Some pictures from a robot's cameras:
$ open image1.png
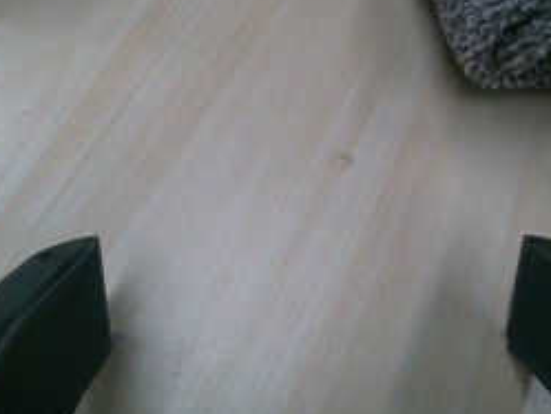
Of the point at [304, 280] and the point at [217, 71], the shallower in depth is the point at [304, 280].
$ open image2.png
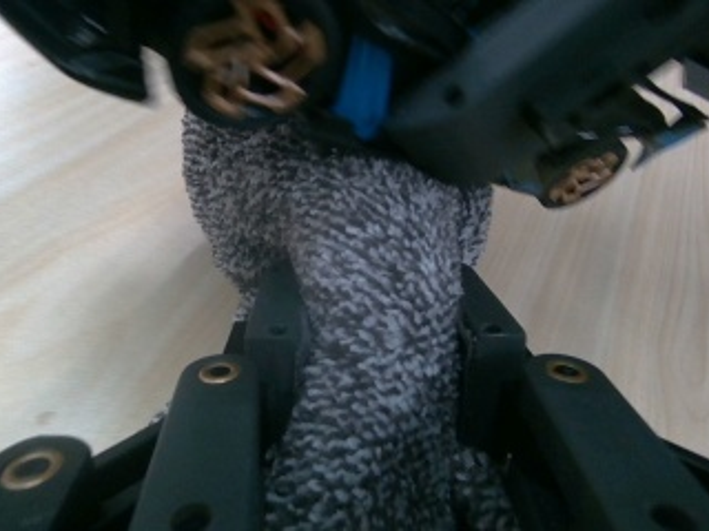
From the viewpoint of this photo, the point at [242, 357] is 7 cm away.
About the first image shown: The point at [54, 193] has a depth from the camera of 12 cm.
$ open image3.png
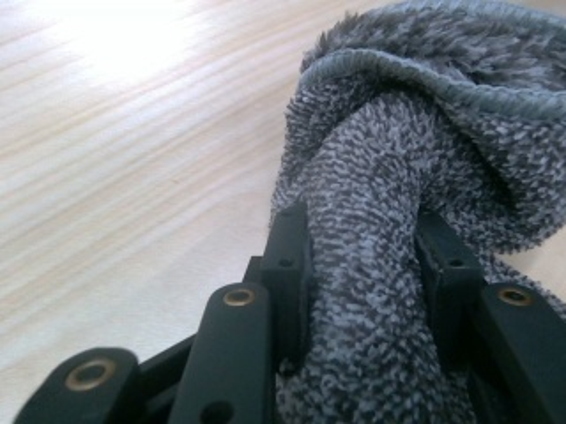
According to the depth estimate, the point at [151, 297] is 12 cm from the camera.
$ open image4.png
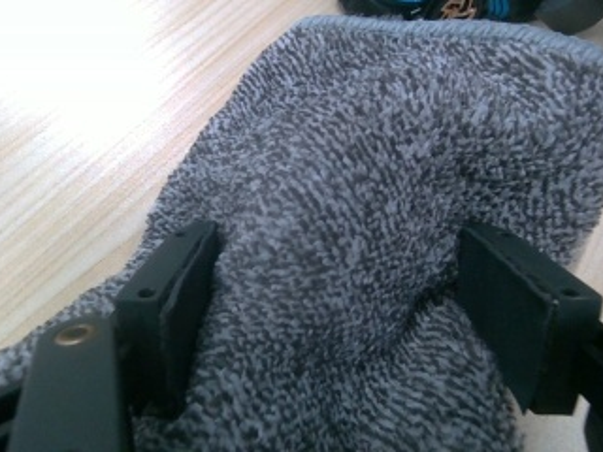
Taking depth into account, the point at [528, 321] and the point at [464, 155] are 4 cm apart.
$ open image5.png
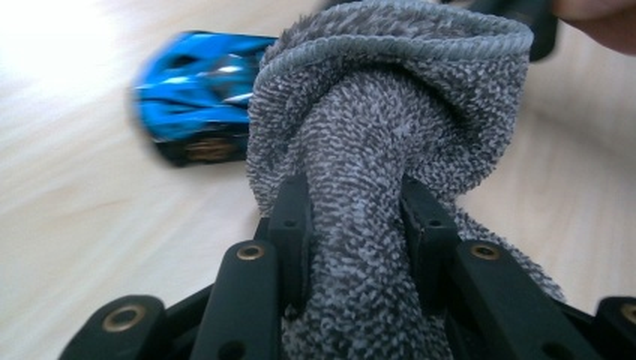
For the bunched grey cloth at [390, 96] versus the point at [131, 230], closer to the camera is the bunched grey cloth at [390, 96].
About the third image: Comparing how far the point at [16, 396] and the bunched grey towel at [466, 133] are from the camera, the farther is the point at [16, 396].
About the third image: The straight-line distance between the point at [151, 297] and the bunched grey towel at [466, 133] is 9 cm.
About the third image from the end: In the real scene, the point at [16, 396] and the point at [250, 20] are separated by 16 cm, point to point.
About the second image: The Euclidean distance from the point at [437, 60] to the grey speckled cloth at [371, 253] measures 3 cm.
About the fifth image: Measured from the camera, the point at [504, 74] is 8 cm away.
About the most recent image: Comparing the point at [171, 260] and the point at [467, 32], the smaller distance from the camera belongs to the point at [467, 32].
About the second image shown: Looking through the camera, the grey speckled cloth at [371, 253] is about 7 cm away.
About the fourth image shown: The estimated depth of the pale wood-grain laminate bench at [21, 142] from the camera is 14 cm.
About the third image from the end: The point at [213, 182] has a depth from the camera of 13 cm.
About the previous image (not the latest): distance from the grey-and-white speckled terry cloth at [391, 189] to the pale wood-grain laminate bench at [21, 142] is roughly 14 cm
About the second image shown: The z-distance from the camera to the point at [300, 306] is 8 cm.
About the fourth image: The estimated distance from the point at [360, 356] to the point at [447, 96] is 6 cm.
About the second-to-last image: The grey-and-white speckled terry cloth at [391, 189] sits 8 cm from the camera.
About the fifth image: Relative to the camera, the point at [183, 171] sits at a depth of 15 cm.
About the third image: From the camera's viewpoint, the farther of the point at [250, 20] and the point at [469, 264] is the point at [250, 20].
